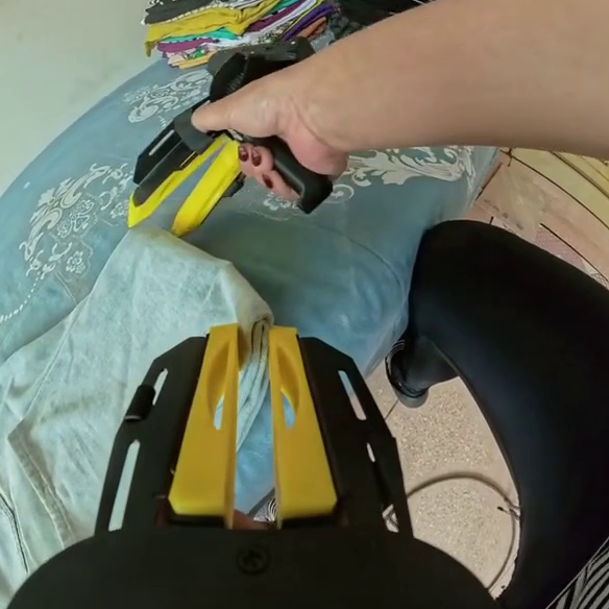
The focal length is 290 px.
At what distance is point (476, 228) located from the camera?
30.8cm

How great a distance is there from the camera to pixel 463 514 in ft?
2.230

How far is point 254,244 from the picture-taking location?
1.176 feet

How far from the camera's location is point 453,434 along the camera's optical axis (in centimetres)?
78.3

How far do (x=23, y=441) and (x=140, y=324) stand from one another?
254 mm

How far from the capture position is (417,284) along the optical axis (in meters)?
0.357

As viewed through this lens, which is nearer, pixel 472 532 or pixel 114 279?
pixel 114 279

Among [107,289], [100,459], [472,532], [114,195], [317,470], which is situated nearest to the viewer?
[317,470]

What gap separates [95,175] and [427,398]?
3.334 ft

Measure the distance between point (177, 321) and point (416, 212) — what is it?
32.3cm

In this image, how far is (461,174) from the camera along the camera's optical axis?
0.406m

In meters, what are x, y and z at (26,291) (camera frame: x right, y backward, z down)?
(-0.527, -0.396, -0.043)

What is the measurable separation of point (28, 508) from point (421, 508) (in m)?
0.942

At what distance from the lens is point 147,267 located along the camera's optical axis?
1.049 ft

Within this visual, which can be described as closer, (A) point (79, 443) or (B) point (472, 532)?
(A) point (79, 443)

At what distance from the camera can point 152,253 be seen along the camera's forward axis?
32.2 centimetres

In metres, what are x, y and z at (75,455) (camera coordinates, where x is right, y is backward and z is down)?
(-0.272, -0.249, 0.179)

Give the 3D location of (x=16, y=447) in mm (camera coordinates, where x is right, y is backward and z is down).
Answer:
(-387, -235, 188)

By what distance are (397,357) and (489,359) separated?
0.451 m

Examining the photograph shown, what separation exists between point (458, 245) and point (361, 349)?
16.2 cm

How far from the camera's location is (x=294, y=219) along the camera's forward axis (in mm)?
369

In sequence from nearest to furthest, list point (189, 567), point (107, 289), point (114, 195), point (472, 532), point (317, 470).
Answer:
point (189, 567), point (317, 470), point (107, 289), point (114, 195), point (472, 532)

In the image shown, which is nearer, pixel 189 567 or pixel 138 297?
pixel 189 567
